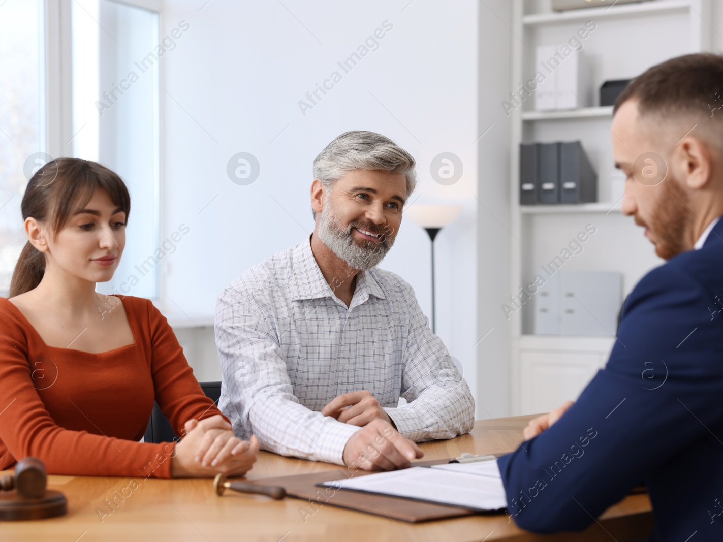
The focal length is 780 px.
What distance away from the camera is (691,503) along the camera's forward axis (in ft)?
3.26

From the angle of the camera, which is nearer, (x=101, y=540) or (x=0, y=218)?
(x=101, y=540)

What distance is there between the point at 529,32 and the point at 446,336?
67.4 inches

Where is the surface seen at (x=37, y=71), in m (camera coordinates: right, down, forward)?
(-1.68, -1.03, 4.02)

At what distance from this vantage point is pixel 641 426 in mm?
940

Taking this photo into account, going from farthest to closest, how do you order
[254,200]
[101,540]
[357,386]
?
1. [254,200]
2. [357,386]
3. [101,540]

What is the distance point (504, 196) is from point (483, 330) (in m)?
0.72

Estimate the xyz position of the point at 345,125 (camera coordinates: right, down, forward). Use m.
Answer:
(-0.09, -0.76, 4.12)

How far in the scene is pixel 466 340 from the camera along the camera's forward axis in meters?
3.83

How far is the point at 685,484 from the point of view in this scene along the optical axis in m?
1.00

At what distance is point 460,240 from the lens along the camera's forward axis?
3851mm

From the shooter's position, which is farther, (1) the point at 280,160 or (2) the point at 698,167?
(1) the point at 280,160

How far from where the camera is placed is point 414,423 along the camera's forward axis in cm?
175

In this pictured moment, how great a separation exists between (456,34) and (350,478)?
2975mm

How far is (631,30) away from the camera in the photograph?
407cm

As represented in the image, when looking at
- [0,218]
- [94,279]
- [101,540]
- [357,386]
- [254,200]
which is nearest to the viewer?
[101,540]

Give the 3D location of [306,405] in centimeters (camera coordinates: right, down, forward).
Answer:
(-14, 35, 204)

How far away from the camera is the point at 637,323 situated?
97 cm

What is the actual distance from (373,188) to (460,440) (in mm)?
710

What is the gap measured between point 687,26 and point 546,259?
1343mm

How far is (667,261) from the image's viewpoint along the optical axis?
100 centimetres

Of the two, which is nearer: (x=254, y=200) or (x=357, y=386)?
(x=357, y=386)

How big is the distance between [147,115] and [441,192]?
6.31ft
